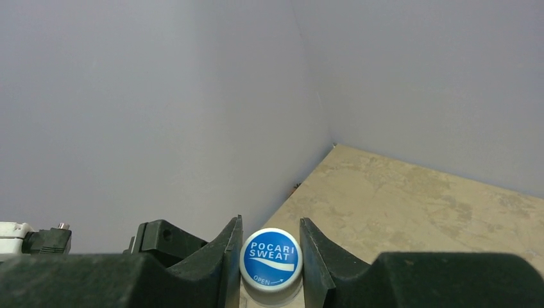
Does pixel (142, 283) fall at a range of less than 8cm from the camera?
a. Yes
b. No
a
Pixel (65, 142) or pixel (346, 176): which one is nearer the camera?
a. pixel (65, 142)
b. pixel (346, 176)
a
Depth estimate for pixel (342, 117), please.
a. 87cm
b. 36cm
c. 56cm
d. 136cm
a
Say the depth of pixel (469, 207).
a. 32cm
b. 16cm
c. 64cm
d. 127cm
c
